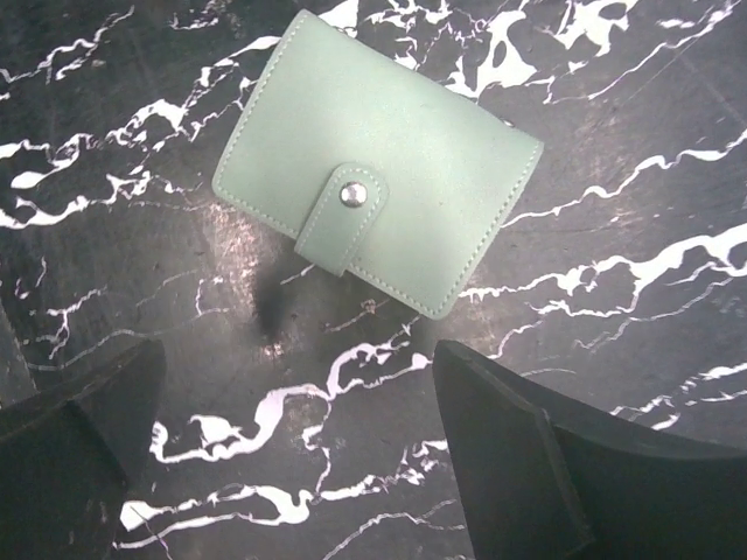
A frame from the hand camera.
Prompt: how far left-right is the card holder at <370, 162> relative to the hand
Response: 0.027 metres to the right, approximately.

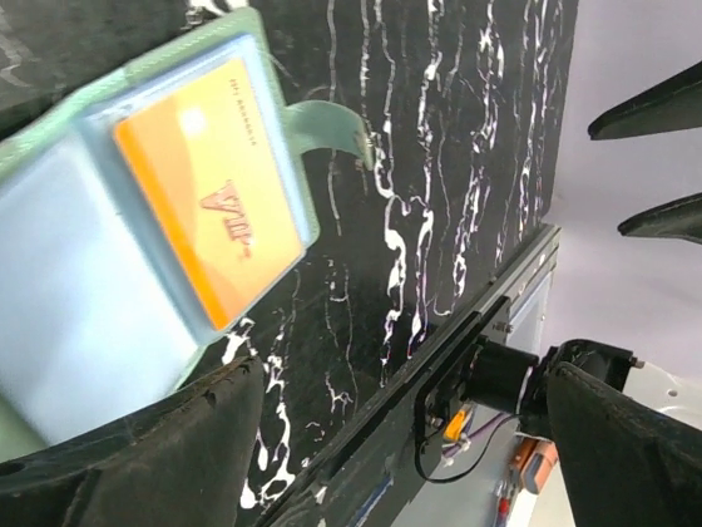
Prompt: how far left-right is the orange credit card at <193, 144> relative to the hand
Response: 0.069 metres to the left, approximately.

